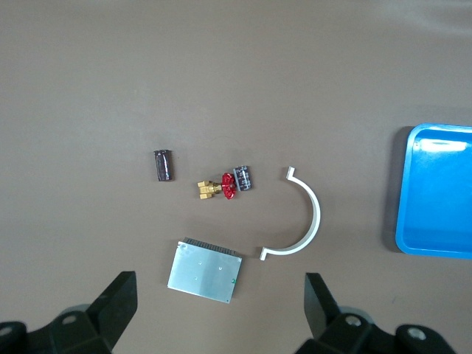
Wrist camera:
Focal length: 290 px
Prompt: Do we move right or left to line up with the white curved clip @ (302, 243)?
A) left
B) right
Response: B

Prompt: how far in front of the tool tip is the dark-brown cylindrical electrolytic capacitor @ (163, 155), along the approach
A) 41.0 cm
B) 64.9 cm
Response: A

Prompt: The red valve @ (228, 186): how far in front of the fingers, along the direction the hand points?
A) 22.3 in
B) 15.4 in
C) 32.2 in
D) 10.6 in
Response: B

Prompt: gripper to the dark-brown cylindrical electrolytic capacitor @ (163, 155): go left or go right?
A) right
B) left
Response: B

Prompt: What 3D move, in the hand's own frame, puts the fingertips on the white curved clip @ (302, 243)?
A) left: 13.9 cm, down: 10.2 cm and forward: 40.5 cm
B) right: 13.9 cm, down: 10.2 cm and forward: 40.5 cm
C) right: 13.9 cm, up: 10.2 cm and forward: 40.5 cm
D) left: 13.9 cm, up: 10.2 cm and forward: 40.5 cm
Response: B

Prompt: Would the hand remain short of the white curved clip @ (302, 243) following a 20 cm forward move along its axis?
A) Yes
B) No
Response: A

